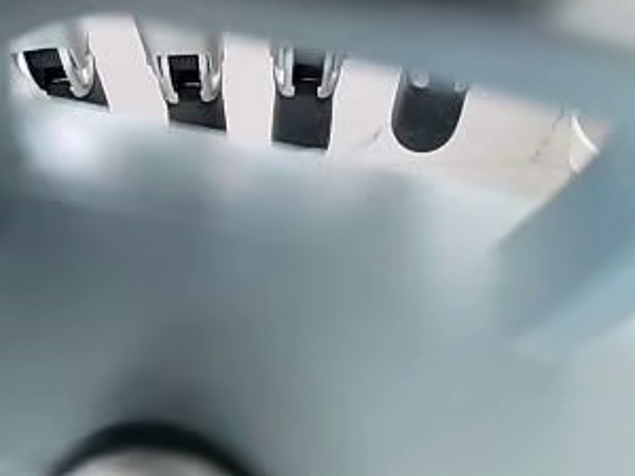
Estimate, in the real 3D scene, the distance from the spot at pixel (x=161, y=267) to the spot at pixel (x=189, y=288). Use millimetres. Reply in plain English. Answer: Taking depth into account, the spot at pixel (x=161, y=267) and the spot at pixel (x=189, y=288) are 6 mm apart.
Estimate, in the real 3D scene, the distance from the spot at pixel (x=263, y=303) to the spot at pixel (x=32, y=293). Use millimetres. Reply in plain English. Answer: Taking depth into account, the spot at pixel (x=263, y=303) and the spot at pixel (x=32, y=293) are 37 mm apart.
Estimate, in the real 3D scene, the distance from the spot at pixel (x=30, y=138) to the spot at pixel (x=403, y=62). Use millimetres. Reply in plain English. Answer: Taking depth into account, the spot at pixel (x=30, y=138) and the spot at pixel (x=403, y=62) are 69 mm apart.
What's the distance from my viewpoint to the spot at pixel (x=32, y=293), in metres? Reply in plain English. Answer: The camera sees the spot at pixel (x=32, y=293) at a depth of 0.102 m.
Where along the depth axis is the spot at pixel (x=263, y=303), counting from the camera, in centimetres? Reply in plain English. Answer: The z-distance from the camera to the spot at pixel (x=263, y=303) is 10.8 cm.
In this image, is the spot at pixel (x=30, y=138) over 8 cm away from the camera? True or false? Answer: true
